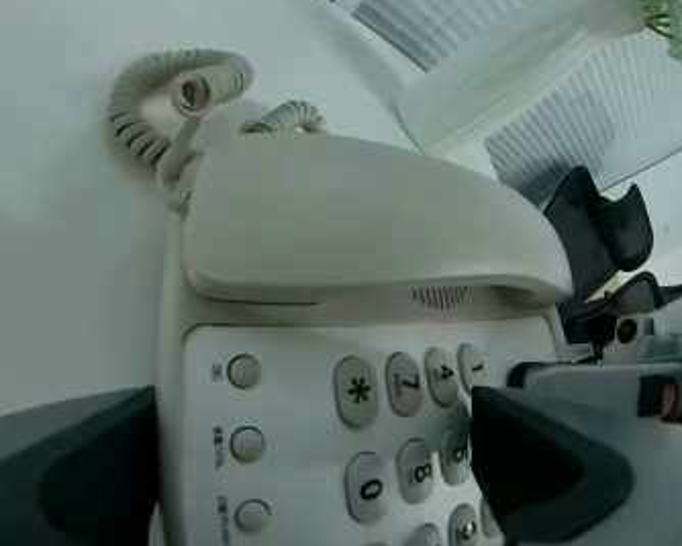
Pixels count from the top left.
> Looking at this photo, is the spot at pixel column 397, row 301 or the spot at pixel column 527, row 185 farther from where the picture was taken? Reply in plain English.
Probably the spot at pixel column 527, row 185.
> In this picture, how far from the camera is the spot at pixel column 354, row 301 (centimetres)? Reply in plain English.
10.6 centimetres or so.
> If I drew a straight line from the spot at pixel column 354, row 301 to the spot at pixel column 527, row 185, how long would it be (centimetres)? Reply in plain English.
Roughly 89.2 centimetres in a straight line.
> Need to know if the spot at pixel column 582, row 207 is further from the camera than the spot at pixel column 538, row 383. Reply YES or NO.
YES
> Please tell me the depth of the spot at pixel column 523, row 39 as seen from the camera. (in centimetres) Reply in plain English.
The camera is 18.9 centimetres from the spot at pixel column 523, row 39.
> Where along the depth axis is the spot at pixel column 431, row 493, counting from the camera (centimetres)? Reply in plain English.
The spot at pixel column 431, row 493 sits about 10.2 centimetres away.
